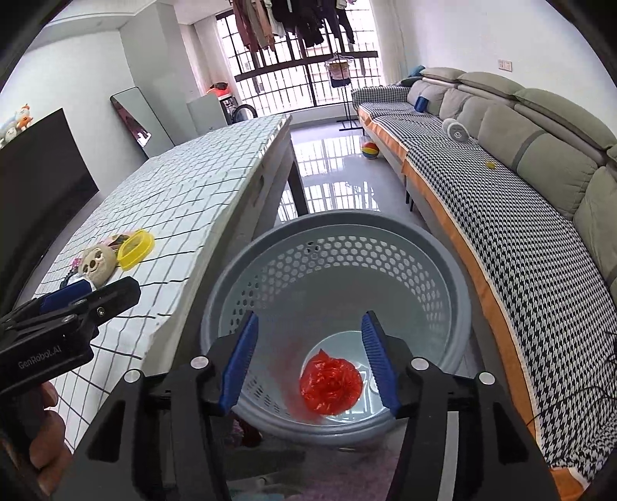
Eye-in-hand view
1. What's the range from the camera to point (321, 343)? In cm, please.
44.0cm
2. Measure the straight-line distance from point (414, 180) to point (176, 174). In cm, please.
99.9cm
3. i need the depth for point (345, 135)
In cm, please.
269.6cm
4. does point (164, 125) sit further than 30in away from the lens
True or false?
true
